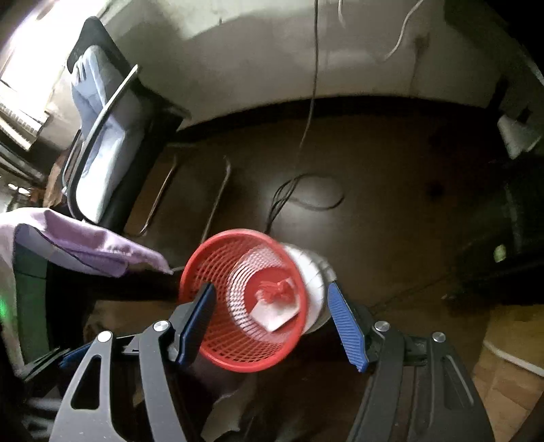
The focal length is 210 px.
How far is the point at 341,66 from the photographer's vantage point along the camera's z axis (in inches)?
20.57

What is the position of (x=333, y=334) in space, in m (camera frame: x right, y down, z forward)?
(0.186, 0.317, 0.575)

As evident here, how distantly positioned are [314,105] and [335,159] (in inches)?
10.49

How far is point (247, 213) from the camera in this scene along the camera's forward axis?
2.617ft

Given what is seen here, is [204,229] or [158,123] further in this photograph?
[204,229]

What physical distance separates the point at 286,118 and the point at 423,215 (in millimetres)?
698

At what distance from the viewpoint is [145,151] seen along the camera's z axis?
18.58 inches

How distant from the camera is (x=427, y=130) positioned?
62.2cm

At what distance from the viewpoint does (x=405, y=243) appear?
0.572m

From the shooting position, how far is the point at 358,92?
2.063ft

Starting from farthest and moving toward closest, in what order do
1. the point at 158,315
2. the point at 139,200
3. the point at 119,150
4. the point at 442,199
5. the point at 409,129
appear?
the point at 139,200, the point at 158,315, the point at 409,129, the point at 442,199, the point at 119,150

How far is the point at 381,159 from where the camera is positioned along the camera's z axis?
2.195 feet

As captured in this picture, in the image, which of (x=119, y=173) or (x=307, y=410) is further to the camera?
(x=307, y=410)

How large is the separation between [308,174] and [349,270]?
0.376 metres

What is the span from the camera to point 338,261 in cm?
63.7

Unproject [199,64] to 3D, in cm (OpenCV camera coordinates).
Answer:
(-27.2, -61.9, 55.3)

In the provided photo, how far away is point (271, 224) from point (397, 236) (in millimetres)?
440
